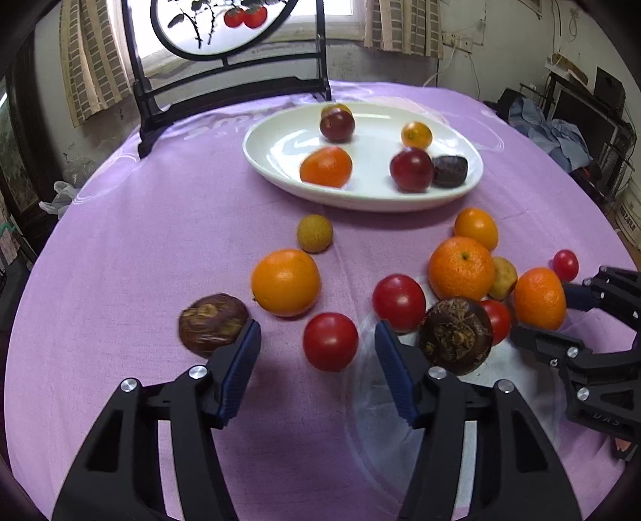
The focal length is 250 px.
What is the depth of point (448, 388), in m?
0.064
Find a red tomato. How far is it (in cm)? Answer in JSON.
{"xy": [330, 342], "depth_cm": 11.1}
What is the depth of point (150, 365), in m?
0.120
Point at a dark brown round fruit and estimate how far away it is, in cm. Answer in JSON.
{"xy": [212, 324], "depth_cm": 11.9}
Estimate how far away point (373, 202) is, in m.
0.157
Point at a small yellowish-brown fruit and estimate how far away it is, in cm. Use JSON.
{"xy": [314, 233], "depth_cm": 16.1}
